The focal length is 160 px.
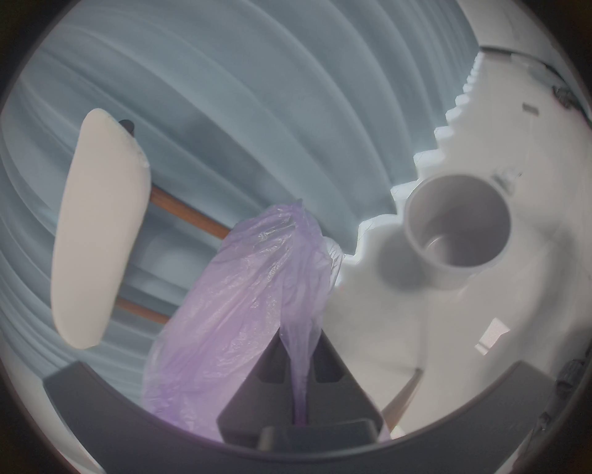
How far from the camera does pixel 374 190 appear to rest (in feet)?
1.35

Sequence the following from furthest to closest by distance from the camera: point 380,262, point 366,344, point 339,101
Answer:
point 380,262 > point 366,344 > point 339,101

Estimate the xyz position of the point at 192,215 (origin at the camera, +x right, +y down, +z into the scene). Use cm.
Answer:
(-18.3, -4.0, 25.1)

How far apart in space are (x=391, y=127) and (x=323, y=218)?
337mm

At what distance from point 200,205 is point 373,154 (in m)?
0.39

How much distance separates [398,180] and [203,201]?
60.5 cm

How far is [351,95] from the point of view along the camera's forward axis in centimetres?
31.8

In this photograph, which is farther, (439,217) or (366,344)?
(366,344)

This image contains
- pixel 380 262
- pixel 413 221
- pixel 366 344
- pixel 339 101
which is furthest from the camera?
pixel 380 262

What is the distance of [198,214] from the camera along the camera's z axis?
0.26 metres

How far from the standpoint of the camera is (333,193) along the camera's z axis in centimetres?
43.7

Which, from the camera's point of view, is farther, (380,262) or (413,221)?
(380,262)

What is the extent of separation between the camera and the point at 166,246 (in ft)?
1.06

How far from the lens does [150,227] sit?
0.30 m

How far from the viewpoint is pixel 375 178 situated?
14.86 inches

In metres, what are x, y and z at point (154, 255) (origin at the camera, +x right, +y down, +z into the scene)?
(-0.341, 0.042, 0.303)

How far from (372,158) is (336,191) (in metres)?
0.14

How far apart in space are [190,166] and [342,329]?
24.05 inches

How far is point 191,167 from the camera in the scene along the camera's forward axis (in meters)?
0.27

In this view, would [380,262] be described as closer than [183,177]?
No

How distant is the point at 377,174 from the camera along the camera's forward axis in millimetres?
366

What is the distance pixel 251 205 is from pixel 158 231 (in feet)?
0.80

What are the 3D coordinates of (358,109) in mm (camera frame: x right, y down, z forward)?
(169, -349, 345)
